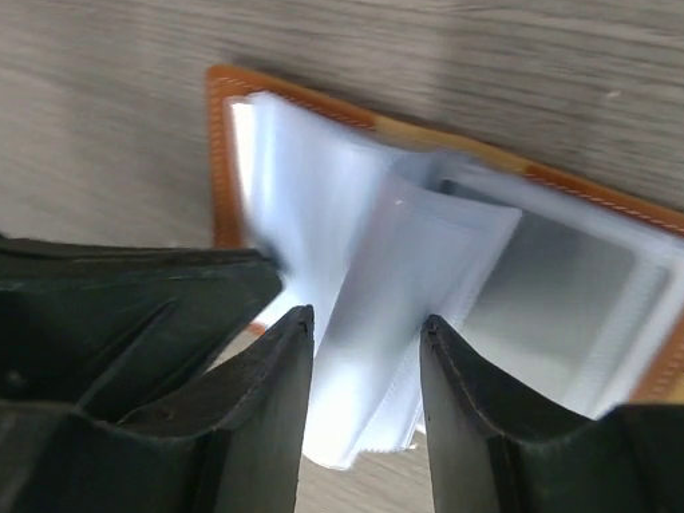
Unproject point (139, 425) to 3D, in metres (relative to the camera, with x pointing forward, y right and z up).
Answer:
(0.073, -0.028, -0.023)

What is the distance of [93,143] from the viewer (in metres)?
0.22

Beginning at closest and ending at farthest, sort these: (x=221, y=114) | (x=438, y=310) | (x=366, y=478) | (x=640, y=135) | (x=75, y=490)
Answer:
1. (x=75, y=490)
2. (x=640, y=135)
3. (x=438, y=310)
4. (x=221, y=114)
5. (x=366, y=478)

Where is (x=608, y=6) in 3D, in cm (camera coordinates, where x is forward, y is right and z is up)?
(11.4, 6.0, 5.7)

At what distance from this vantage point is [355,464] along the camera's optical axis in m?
0.22

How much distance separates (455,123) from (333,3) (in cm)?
4.8

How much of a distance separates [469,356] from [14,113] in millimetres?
233

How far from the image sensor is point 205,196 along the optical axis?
201 millimetres

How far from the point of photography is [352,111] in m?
0.15

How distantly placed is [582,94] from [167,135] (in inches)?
5.68

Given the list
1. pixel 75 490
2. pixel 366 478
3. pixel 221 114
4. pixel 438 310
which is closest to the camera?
pixel 75 490

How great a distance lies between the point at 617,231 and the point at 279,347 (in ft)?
0.30

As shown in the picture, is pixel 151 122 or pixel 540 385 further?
pixel 151 122

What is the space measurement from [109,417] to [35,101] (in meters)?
0.15

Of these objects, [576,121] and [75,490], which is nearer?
[75,490]

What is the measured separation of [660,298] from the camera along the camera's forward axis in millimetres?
132

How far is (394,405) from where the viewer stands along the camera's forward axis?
16.2 centimetres

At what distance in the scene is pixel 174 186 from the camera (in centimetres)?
20.8

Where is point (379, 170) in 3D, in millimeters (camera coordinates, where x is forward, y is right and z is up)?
(141, 10, 23)

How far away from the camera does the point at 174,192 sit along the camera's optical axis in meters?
0.21

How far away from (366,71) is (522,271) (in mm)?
72

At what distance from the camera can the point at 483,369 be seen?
0.10m

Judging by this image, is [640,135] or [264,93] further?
[264,93]
